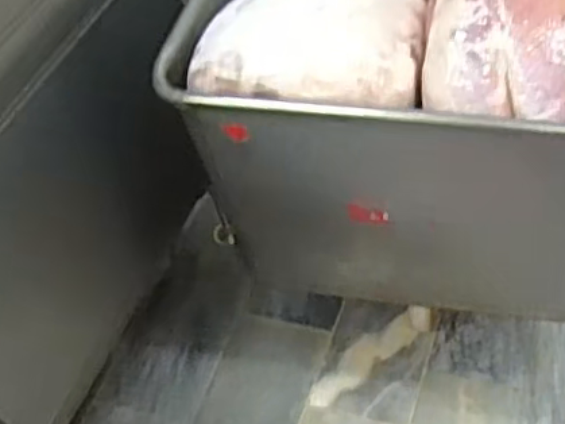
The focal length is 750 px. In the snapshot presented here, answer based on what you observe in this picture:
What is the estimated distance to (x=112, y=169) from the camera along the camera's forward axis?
1.238 meters

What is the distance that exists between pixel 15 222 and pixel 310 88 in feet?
1.433

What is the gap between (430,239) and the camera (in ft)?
3.889

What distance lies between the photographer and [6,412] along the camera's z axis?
116.6cm

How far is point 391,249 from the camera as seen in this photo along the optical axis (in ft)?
4.043

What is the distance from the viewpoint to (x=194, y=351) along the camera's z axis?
1478 millimetres

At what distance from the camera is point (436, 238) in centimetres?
118.1

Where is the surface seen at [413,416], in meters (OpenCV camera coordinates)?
(0.255, 0.393, 1.412)

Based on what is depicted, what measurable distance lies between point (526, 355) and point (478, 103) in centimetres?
69.9

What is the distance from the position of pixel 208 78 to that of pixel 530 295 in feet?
1.962

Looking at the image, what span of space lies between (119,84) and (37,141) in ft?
0.573

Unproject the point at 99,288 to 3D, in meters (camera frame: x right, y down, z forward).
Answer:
(-0.280, 0.123, 1.283)

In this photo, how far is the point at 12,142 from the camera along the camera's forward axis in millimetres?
1053

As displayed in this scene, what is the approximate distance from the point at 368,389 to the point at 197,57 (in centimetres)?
72.1

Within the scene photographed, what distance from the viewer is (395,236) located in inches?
47.64

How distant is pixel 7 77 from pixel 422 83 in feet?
1.691

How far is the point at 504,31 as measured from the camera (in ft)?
2.982

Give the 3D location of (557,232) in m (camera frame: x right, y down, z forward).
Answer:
(0.416, 0.031, 1.075)
